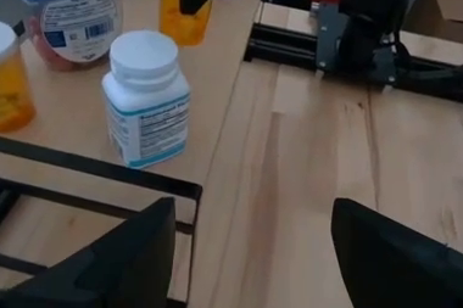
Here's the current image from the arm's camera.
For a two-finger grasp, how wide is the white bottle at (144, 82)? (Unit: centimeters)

About 5.0 centimeters across.

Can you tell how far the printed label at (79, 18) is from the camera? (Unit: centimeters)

Depth: 30.5 centimeters.

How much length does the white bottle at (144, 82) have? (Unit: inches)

3.4 inches or so.

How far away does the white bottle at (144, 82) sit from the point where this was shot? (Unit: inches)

8.8 inches, roughly.

